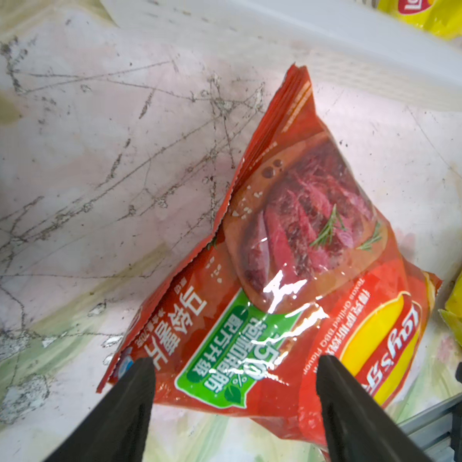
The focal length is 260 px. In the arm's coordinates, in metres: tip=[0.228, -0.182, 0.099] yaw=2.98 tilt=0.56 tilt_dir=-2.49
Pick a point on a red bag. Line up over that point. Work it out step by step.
Red bag: pixel (291, 260)
Where the gripper would land: (216, 342)
Error right in the image ≈ 0.034 m
Error up in the image ≈ 0.033 m
Image right, in the arm's axes = (cos(yaw), sin(yaw)) = (cos(2.98), sin(2.98)) = (-0.987, 0.161)
Image up, in the arm's axes = (-sin(yaw), cos(yaw)) = (-0.161, -0.987)
Move = error right × image right + error up × image up = 0.034 × (-0.987, 0.161) + 0.033 × (-0.161, -0.987) = (-0.039, -0.027) m
Goal = tip + move = (0.228, -0.182) + (-0.039, -0.027) = (0.189, -0.209) m
Distance to move = √((-0.039)² + (-0.027)²) = 0.047 m
Lined up before the move (within 0.02 m)? 0.047 ≥ 0.02, so no
